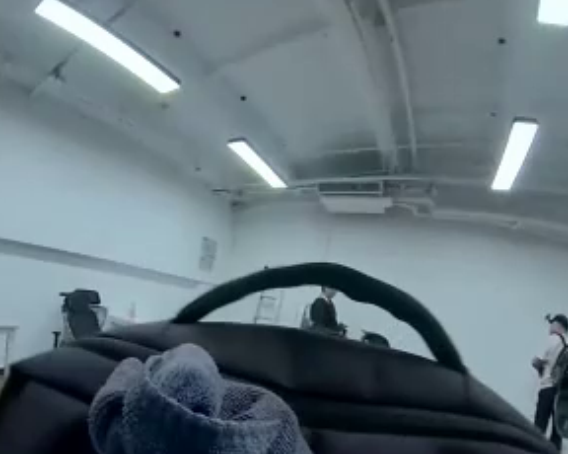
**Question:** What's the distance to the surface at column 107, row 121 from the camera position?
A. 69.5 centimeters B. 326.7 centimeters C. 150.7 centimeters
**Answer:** B

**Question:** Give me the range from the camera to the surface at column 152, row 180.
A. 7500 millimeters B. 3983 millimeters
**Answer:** B

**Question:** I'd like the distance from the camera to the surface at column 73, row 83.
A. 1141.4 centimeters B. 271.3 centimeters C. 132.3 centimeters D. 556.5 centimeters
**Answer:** B

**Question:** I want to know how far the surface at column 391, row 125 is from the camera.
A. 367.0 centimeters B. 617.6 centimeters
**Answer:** A

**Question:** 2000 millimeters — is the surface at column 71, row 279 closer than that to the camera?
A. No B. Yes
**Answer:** A

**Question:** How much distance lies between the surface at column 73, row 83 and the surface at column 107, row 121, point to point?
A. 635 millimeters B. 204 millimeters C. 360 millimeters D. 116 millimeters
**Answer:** A

